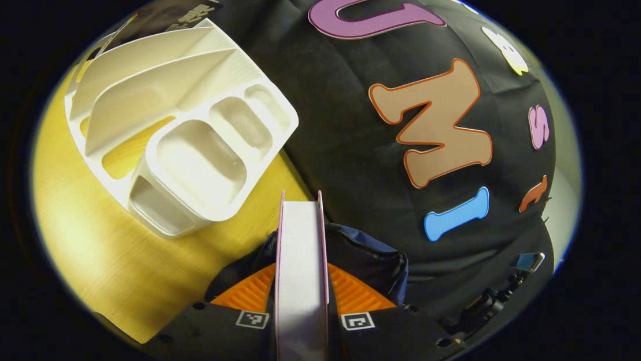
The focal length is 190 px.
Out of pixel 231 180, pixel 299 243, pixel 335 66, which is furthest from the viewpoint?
pixel 335 66

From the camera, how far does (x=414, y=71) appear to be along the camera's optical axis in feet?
1.02

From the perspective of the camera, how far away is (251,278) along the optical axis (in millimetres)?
104

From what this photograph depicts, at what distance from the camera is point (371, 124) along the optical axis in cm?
42.1

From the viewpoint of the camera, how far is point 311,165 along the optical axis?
21.50 inches

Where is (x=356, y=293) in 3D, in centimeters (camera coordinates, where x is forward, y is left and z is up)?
(9.0, -2.3, -7.5)

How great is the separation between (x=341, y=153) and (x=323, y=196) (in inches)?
7.27

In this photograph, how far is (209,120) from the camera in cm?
14.4

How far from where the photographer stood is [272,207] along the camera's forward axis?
42.5 centimetres

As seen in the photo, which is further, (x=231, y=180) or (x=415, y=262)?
(x=415, y=262)

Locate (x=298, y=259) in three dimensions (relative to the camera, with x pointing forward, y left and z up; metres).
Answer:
(0.113, 0.014, -0.060)

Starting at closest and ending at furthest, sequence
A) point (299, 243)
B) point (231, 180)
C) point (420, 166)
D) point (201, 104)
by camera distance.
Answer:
1. point (299, 243)
2. point (231, 180)
3. point (201, 104)
4. point (420, 166)

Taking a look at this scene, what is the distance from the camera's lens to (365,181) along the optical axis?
0.53 m

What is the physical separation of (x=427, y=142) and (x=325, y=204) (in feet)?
1.26

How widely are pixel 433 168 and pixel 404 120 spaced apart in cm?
17.3

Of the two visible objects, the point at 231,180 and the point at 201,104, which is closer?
the point at 231,180

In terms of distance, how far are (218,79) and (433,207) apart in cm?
64.2

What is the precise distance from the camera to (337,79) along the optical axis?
380 millimetres

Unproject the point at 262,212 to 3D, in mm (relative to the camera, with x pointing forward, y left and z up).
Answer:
(389, 126, -81)

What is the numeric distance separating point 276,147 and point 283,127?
0.05 m

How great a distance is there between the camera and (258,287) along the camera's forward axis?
3.68 inches

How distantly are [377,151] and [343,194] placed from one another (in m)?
0.19
